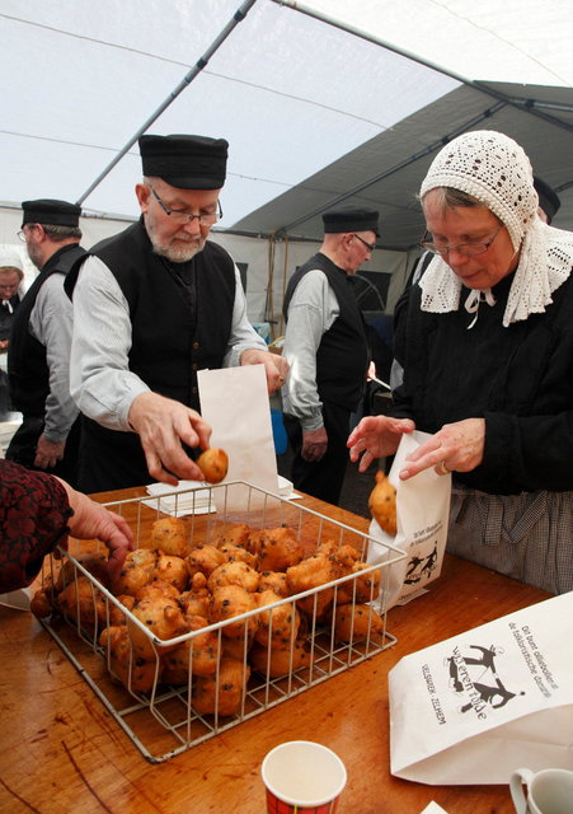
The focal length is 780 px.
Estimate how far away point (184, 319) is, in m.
1.68
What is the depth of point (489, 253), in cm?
126.2
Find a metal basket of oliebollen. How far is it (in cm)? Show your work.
Location: (215, 611)
Edge pixels: (57, 641), (403, 555)
Apparent size = √((403 − 57)² + (641 − 555)²) = 357 px
Actual size ≈ 45.4 cm
Depth = focal length × actual size / apparent size = 780 × 45.4 / 357 = 99.2 cm
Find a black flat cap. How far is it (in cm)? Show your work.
Location: (186, 160)
Edge pixels: (140, 151), (225, 167)
Apparent size = √((225 − 140)² + (167 − 151)²) = 86 px
Actual size ≈ 17.2 cm
Depth = focal length × actual size / apparent size = 780 × 17.2 / 86 = 156.0 cm
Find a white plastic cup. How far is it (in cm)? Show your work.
Location: (303, 779)
Edge pixels: (262, 775), (346, 780)
Apparent size = √((346 − 262)² + (780 − 775)²) = 84 px
Actual size ≈ 8.1 cm
Depth = focal length × actual size / apparent size = 780 × 8.1 / 84 = 75.2 cm
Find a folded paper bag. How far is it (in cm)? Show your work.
Location: (413, 527)
Edge pixels: (403, 602), (424, 433)
Apparent size = √((424 − 403)² + (602 − 433)²) = 170 px
Actual size ≈ 25.3 cm
Depth = focal length × actual size / apparent size = 780 × 25.3 / 170 = 116.1 cm
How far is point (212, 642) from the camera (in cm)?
87.8
